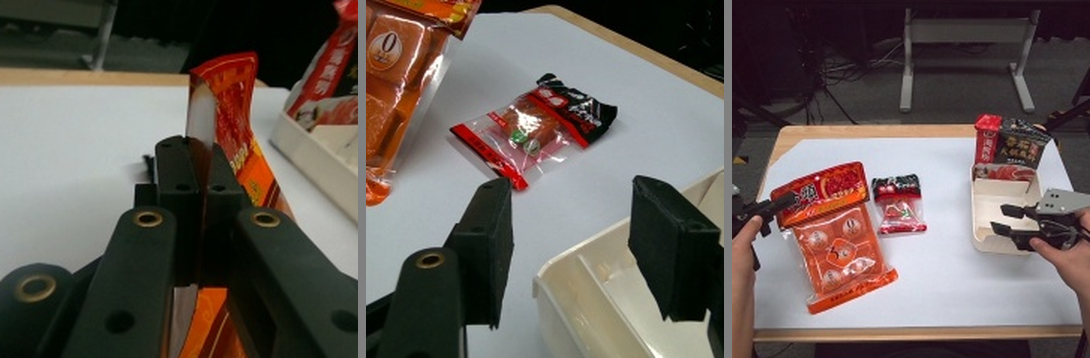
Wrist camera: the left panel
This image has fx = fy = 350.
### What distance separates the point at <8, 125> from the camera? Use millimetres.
327 millimetres

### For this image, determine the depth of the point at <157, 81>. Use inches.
22.0 inches

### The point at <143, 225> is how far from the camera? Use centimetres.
7.5 centimetres

